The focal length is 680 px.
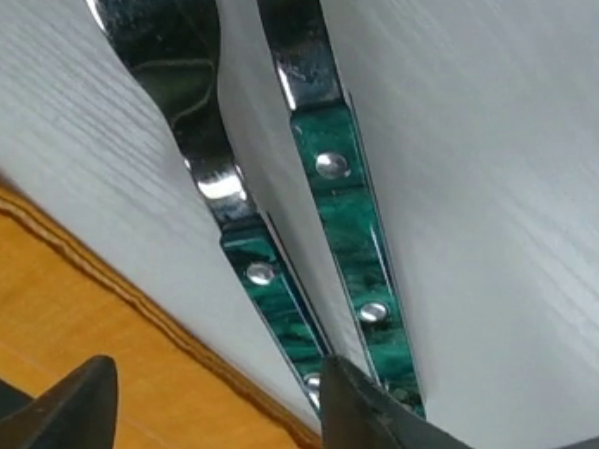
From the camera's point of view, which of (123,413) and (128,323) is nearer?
(128,323)

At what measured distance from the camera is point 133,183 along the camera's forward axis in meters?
0.156

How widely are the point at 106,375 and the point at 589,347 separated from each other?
5.02 inches

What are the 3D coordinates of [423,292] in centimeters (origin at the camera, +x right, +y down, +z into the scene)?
(3.1, 1.7, 17.4)

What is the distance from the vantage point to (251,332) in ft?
0.618

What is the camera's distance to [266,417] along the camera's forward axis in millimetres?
208

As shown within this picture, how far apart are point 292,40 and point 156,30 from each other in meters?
0.025

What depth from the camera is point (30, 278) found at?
0.176 metres

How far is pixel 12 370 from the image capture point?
20.5cm

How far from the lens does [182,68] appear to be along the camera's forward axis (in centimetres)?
12.9

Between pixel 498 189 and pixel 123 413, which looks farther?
pixel 123 413

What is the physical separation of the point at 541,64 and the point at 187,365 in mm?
122

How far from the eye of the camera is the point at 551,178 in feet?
0.490

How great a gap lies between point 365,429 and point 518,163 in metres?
0.073

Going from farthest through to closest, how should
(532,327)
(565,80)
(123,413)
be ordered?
1. (123,413)
2. (532,327)
3. (565,80)

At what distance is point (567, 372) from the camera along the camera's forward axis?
0.191m

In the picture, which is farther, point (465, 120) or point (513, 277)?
point (513, 277)

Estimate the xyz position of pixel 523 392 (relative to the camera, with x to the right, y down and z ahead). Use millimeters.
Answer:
(65, 49, 199)

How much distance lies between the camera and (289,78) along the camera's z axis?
0.428 feet

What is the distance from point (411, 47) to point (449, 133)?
0.83 inches

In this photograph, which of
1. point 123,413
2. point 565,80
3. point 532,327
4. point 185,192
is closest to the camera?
point 565,80

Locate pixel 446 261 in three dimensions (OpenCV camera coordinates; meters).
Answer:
(0.035, 0.009, 0.166)

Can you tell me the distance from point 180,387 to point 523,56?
133 mm
